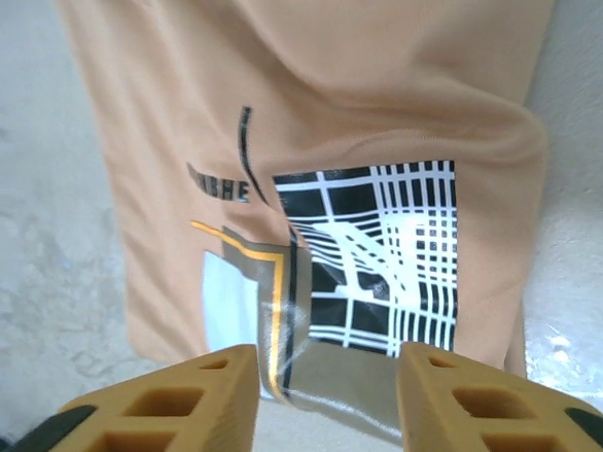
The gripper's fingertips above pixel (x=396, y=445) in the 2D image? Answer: yes
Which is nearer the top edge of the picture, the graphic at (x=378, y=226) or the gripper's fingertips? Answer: the graphic at (x=378, y=226)
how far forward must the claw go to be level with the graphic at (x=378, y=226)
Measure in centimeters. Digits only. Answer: 4.9
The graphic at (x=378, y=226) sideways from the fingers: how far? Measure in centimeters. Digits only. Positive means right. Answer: +1.5
